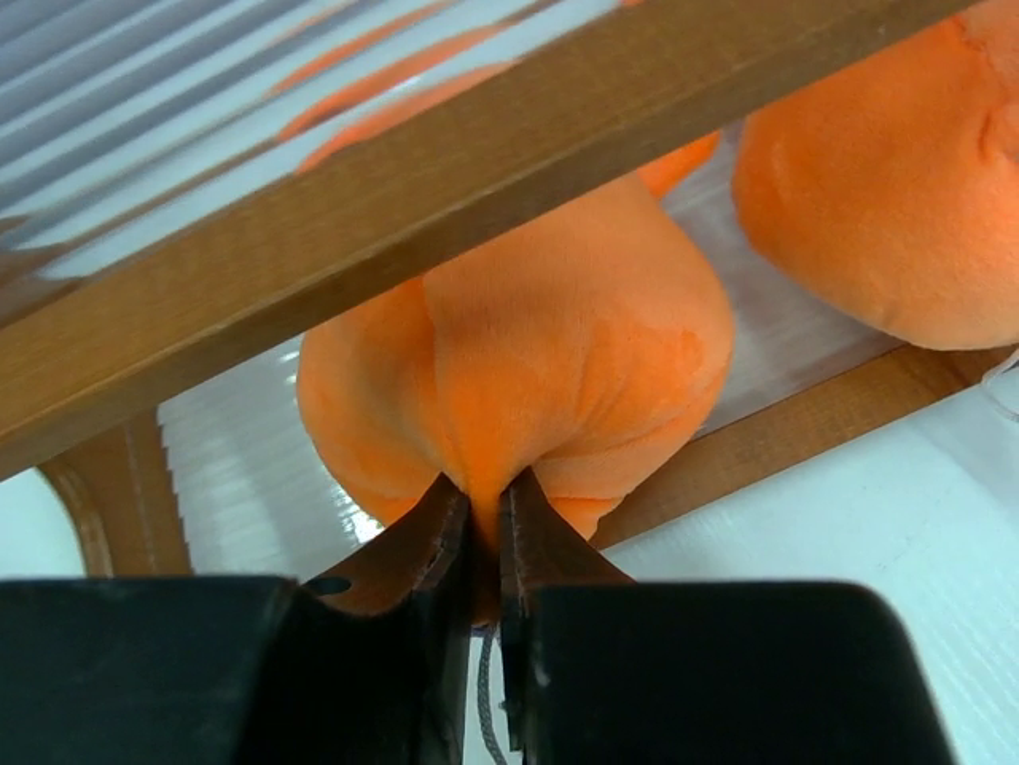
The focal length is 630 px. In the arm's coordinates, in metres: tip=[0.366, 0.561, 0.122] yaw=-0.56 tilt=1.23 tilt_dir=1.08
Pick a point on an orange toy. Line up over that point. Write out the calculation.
Orange toy: at (876, 184)
Where the gripper would land: (490, 468)
Gap right in the picture ≈ 0.088 m
Gap up in the picture ≈ 0.053 m
Picture right, in the arm's axes = (cos(yaw), sin(yaw)) = (cos(-0.56), sin(-0.56)) = (0.847, -0.531)
Picture up, in the arm's axes = (-sin(yaw), cos(yaw)) = (0.531, 0.847)
Move = gap right × picture right + gap up × picture up = 0.088 × (0.847, -0.531) + 0.053 × (0.531, 0.847) = (0.103, -0.002) m
New position = tip + move = (0.366, 0.561) + (0.103, -0.002) = (0.469, 0.559) m
Length of the move = √(0.103² + (-0.002)²) = 0.103 m
Lined up before moving (within 0.02 m)? 0.103 ≥ 0.02, so no
